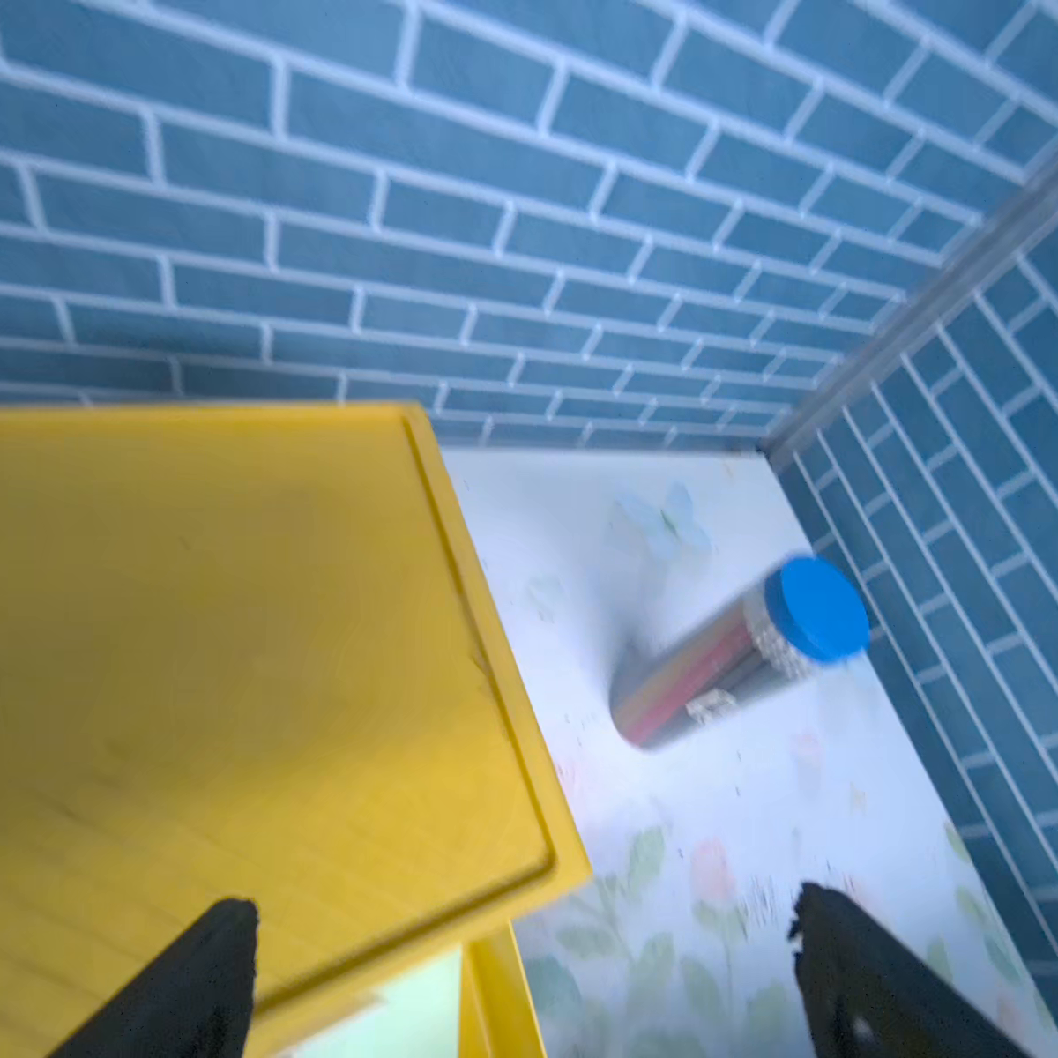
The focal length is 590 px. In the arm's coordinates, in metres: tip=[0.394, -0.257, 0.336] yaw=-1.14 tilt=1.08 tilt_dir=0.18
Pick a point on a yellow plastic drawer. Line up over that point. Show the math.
Yellow plastic drawer: at (200, 696)
Going straight down, the gripper lands at: (381, 929)
Gap right in the image ≈ -0.063 m
Gap up in the image ≈ 0.059 m
Image right, in the arm's axes = (cos(yaw), sin(yaw)) = (cos(-1.14), sin(-1.14)) = (0.418, -0.909)
Image up, in the arm's axes = (-sin(yaw), cos(yaw)) = (0.909, 0.418)
Move = gap right × image right + gap up × image up = -0.063 × (0.418, -0.909) + 0.059 × (0.909, 0.418) = (0.027, 0.082) m
New position = tip + move = (0.394, -0.257) + (0.027, 0.082) = (0.421, -0.175) m
Distance to move = √(0.027² + 0.082²) = 0.086 m
Lined up already (within 0.02 m)? 0.086 ≥ 0.02, so no
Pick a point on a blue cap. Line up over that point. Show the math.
Blue cap: at (817, 611)
Going straight down, the gripper lands at: (381, 929)
Gap right in the image ≈ 0.244 m
Gap up in the image ≈ 0.154 m
Image right, in the arm's axes = (cos(yaw), sin(yaw)) = (cos(-1.14), sin(-1.14)) = (0.418, -0.909)
Image up, in the arm's axes = (-sin(yaw), cos(yaw)) = (0.909, 0.418)
Move = gap right × image right + gap up × image up = 0.244 × (0.418, -0.909) + 0.154 × (0.909, 0.418) = (0.242, -0.157) m
New position = tip + move = (0.394, -0.257) + (0.242, -0.157) = (0.636, -0.414) m
Distance to move = √(0.242² + (-0.157)²) = 0.288 m
Lined up already (within 0.02 m)? 0.288 ≥ 0.02, so no
